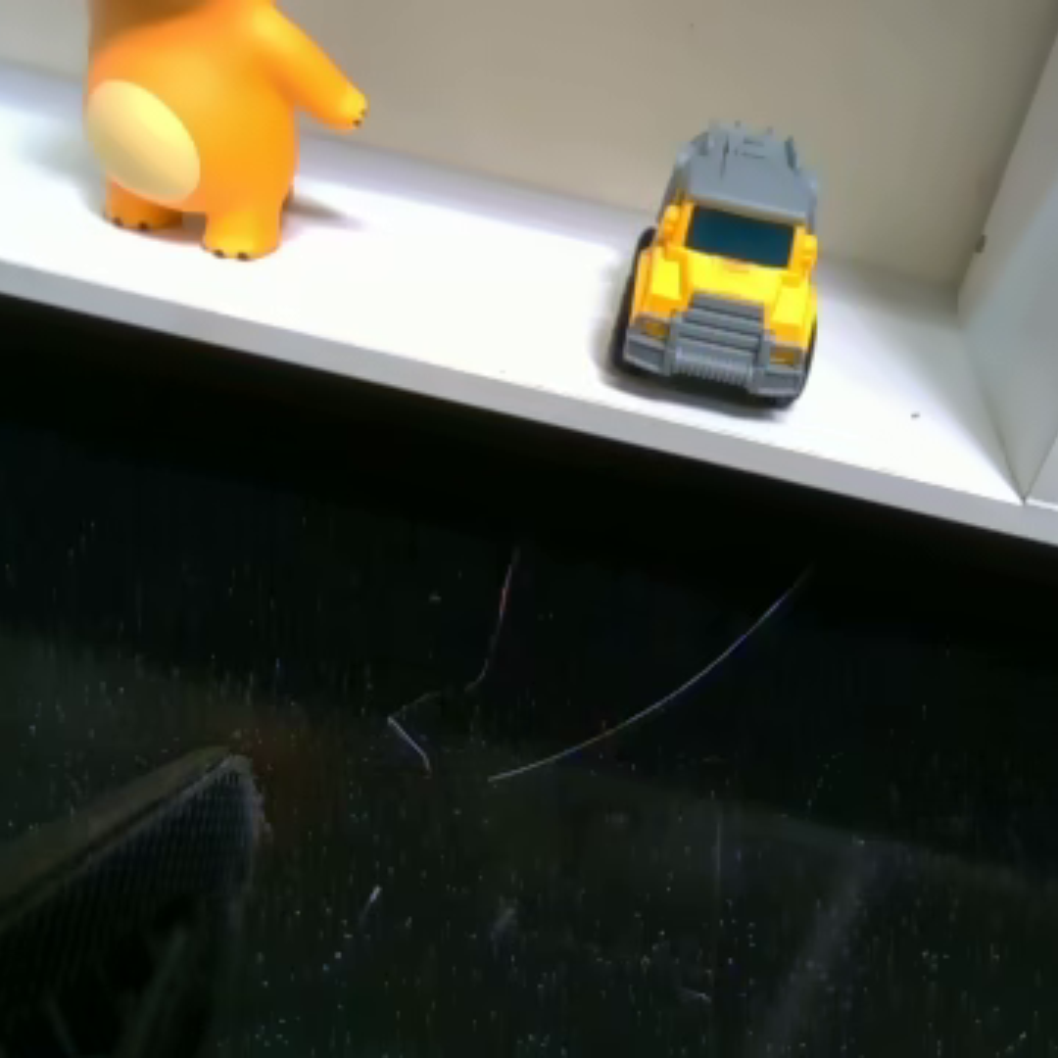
range to the yellow truck (mm) = 283
the yellow truck width (mm) = 55
